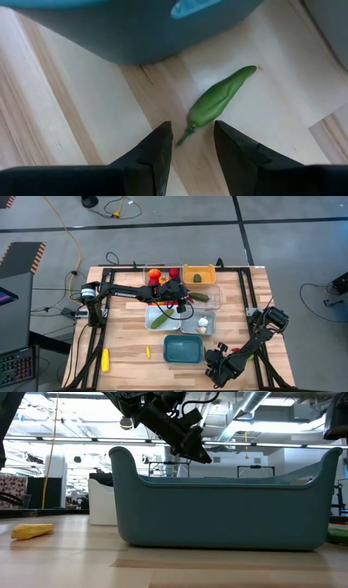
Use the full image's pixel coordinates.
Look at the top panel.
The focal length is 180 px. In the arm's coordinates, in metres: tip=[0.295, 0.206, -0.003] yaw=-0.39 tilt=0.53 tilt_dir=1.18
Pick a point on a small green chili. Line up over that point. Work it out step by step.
Small green chili: at (221, 100)
Spot straight below the gripper: (193, 128)
Gap right in the image ≈ 0.016 m
Gap up in the image ≈ 0.016 m
Image right, in the arm's axes = (cos(yaw), sin(yaw)) = (cos(-0.39), sin(-0.39)) = (0.925, -0.380)
Image up, in the arm's axes = (-sin(yaw), cos(yaw)) = (0.380, 0.925)
Move = gap right × image right + gap up × image up = 0.016 × (0.925, -0.380) + 0.016 × (0.380, 0.925) = (0.021, 0.009) m
New position = tip + move = (0.295, 0.206) + (0.021, 0.009) = (0.316, 0.215) m
Distance to move = √(0.021² + 0.009²) = 0.023 m
Lined up to begin with (within 0.02 m)? 0.023 ≥ 0.02, so no
